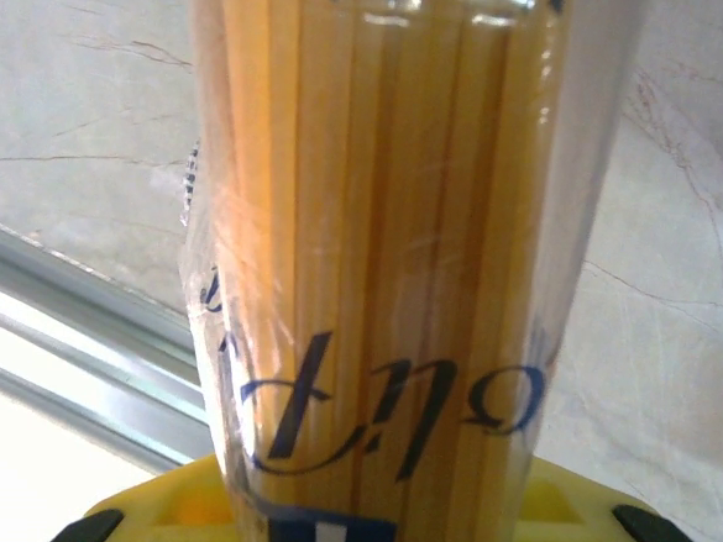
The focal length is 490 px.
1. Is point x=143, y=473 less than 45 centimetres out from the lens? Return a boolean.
true
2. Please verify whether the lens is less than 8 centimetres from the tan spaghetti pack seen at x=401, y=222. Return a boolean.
true
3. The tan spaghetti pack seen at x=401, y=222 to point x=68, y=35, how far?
about 17.7 centimetres
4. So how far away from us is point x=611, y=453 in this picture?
about 18.6 centimetres
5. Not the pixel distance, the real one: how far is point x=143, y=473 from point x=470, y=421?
about 22.9 centimetres
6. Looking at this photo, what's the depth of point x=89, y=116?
about 17.5 centimetres
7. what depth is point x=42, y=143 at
about 18.2 centimetres
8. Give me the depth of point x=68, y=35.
about 16.6 centimetres
